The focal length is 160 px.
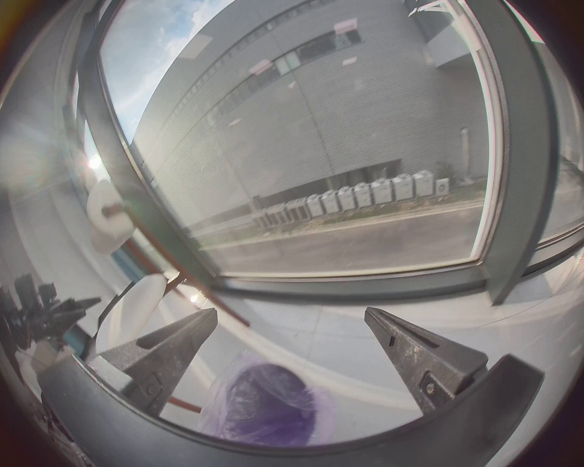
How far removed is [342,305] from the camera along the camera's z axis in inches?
21.85

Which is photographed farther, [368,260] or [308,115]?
[368,260]

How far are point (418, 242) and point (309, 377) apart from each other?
0.56 meters

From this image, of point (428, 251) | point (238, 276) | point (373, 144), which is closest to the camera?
point (373, 144)

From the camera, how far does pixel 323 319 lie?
540 millimetres

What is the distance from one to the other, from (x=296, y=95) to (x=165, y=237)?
0.96 metres

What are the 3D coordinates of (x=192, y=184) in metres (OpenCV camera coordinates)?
(-0.391, -0.203, 0.557)

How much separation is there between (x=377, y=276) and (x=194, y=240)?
0.93 m

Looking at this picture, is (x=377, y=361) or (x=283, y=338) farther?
(x=283, y=338)

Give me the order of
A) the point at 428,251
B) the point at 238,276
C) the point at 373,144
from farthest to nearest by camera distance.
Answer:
the point at 238,276 → the point at 428,251 → the point at 373,144

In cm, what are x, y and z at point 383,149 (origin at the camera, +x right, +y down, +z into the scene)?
(22.0, -20.0, 31.0)

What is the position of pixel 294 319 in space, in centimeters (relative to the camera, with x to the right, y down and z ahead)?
(2.0, 34.0, 58.9)

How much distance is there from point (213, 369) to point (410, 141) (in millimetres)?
1037

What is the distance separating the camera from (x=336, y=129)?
0.31 m

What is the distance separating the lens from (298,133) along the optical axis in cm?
34.6

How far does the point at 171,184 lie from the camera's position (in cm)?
60.0

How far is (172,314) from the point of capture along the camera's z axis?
3.184ft

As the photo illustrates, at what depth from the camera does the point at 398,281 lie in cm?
46.7

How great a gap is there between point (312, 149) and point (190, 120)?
1.330 ft

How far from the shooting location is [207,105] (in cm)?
34.3

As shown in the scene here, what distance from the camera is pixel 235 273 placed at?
0.90m

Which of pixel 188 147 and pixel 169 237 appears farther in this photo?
pixel 169 237

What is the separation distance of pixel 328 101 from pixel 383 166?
0.659 feet
